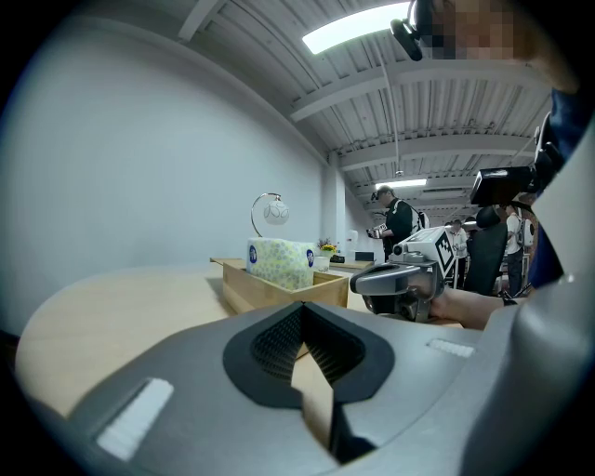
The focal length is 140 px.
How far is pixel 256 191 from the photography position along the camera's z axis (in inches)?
56.84

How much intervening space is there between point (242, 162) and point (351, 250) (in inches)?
106.54

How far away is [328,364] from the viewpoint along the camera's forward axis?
0.240 feet

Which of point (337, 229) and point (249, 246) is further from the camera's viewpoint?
point (337, 229)

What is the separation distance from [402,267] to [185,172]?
4.599ft

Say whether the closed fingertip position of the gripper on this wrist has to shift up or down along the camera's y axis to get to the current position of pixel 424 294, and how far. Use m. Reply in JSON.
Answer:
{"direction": "down", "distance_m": 0.039}

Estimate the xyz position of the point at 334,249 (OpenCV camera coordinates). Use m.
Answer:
(0.426, 0.181, 1.709)

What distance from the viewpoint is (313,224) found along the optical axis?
2387mm

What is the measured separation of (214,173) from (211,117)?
587mm

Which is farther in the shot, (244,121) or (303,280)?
(244,121)

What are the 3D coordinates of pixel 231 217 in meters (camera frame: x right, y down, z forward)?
(-0.643, -0.169, 1.231)

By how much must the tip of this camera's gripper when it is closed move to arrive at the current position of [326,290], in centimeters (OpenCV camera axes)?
(2.5, 1.4, 5.2)

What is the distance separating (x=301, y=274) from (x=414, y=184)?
3.765 meters

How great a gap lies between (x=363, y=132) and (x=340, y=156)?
2.492ft

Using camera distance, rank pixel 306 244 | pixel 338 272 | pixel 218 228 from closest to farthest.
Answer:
pixel 306 244
pixel 338 272
pixel 218 228

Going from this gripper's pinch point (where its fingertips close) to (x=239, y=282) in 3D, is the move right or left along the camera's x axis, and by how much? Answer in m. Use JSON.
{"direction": "left", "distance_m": 0.108}

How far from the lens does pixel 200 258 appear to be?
3.314 feet

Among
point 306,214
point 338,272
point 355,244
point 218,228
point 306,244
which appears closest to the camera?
point 306,244

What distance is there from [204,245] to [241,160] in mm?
909

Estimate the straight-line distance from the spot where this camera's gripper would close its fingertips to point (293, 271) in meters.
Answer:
0.074

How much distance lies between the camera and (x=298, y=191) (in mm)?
2041

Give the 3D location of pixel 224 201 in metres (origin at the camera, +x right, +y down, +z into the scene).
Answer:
(-0.686, -0.309, 1.173)

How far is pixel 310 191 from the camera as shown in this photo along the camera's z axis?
2.321m

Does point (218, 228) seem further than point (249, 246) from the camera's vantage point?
Yes

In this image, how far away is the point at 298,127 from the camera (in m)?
1.855

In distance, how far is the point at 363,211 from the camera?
15.676ft

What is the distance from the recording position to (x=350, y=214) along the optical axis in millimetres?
3662
